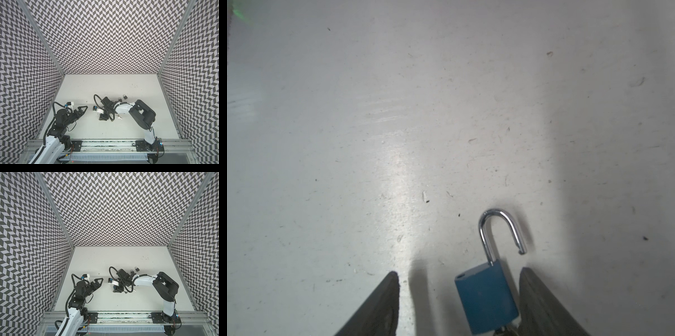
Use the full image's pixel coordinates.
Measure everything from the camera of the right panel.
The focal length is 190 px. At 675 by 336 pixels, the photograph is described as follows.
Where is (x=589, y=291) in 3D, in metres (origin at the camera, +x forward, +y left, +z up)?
(0.089, -0.069, -0.058)

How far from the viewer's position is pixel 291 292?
11.0 cm

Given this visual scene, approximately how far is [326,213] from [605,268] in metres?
0.159

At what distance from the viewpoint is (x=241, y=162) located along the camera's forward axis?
5.22 inches

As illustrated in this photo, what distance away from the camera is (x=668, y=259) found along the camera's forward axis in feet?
0.283

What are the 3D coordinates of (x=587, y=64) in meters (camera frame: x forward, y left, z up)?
(0.111, -0.080, 0.057)

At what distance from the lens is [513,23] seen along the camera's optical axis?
12.3 centimetres

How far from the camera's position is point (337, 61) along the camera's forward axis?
13.7cm

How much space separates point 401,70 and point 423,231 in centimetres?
9.9

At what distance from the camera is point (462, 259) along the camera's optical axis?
0.328 ft

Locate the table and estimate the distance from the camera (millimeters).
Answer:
(426, 116), 119 millimeters

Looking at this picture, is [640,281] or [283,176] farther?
[283,176]

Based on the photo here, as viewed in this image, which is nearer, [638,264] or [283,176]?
[638,264]

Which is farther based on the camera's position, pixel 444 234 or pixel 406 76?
pixel 406 76

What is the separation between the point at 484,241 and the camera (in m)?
0.099

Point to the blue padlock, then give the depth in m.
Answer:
(486, 297), 0.090 m

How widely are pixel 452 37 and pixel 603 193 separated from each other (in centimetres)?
12.6

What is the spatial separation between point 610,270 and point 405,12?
0.193 meters

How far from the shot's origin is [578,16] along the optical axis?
11.8cm
